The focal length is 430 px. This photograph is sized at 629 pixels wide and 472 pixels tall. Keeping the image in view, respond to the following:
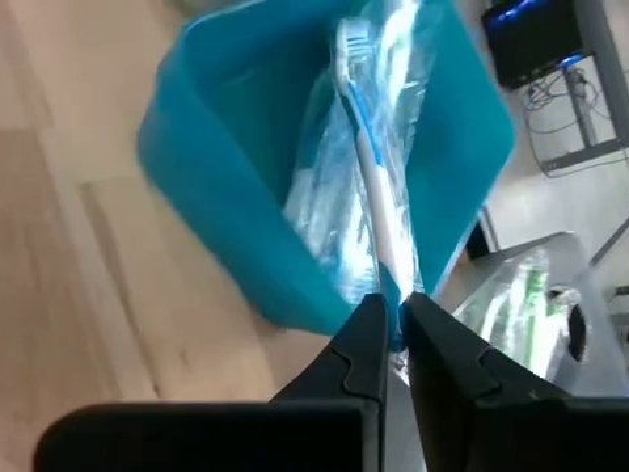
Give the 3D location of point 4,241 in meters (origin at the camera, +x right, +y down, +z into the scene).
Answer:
(-0.096, 0.002, 0.143)

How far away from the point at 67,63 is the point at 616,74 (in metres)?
2.793

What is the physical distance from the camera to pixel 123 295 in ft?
0.527

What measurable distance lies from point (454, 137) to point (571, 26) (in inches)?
98.81

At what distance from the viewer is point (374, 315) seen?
0.291 feet

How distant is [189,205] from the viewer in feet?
0.547

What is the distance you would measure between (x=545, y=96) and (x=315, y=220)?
9.624 ft

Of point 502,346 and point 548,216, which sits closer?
point 502,346

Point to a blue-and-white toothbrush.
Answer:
(371,184)

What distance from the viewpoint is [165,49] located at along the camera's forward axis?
19.1 cm

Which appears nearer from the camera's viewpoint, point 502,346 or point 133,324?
point 133,324

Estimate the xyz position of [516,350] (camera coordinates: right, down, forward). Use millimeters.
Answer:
(112, 63, 224)

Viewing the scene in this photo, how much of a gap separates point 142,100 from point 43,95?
0.110 ft

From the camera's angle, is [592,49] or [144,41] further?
[592,49]

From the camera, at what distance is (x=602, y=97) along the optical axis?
2.402 m

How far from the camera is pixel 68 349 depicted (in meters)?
0.147

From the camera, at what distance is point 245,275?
0.582 feet

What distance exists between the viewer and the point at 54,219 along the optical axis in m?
0.152
